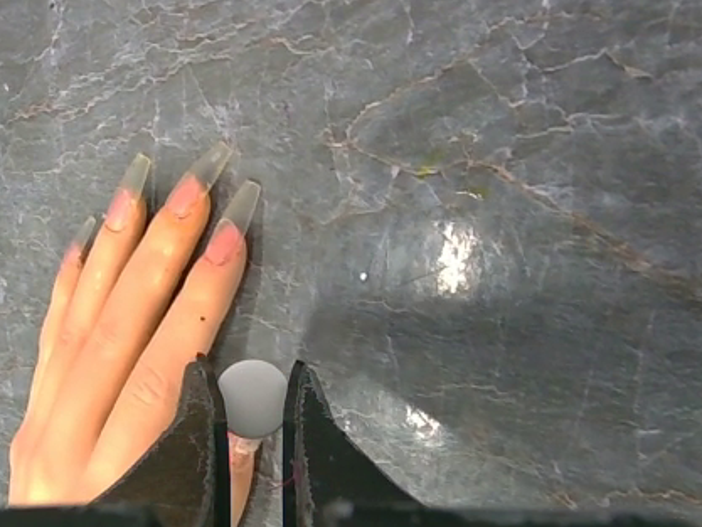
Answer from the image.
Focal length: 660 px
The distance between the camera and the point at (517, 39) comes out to 0.134 m.
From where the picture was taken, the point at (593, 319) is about 0.134 m away.
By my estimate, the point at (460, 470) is 0.152 m from the camera.
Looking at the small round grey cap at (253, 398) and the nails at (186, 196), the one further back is the nails.
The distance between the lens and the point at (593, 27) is 0.127 m.
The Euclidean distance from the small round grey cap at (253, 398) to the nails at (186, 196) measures 0.067 m.
